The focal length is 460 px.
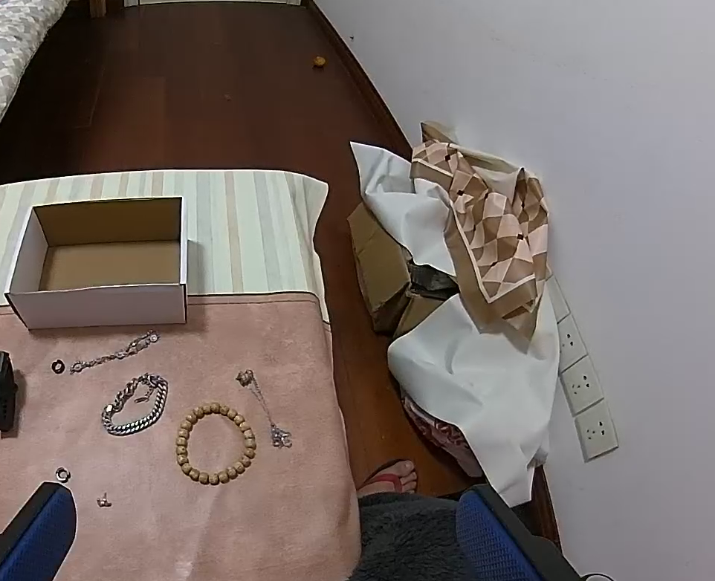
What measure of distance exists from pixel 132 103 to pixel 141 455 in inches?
55.06

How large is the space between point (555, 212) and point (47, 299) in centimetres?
87.4

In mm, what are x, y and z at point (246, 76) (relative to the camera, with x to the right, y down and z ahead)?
(-385, -841, 1601)

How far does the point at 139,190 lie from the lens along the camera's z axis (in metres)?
0.546

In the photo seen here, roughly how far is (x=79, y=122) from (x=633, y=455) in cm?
172.6

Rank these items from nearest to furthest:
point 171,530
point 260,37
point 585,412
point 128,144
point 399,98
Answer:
point 171,530 → point 585,412 → point 128,144 → point 399,98 → point 260,37

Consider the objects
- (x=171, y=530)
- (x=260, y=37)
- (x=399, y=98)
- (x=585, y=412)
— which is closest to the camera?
(x=171, y=530)

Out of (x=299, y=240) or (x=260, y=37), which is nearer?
(x=299, y=240)

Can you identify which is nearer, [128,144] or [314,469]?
[314,469]

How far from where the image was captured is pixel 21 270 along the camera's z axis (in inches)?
14.71

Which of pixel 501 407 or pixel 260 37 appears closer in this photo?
pixel 501 407

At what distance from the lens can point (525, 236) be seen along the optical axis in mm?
865

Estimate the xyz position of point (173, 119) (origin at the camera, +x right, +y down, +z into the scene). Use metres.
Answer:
(-0.568, -0.577, 1.341)

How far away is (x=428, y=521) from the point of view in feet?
1.142

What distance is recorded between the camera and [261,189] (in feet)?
1.972

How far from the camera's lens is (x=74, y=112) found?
49.92 inches

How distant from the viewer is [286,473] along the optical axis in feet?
1.302

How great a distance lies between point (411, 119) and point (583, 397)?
38.50 inches

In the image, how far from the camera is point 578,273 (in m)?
0.819

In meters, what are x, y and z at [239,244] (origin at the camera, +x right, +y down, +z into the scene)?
(-0.139, -0.057, 0.535)

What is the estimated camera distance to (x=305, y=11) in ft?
7.149

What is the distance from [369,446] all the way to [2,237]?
0.761 m

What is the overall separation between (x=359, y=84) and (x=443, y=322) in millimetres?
1199
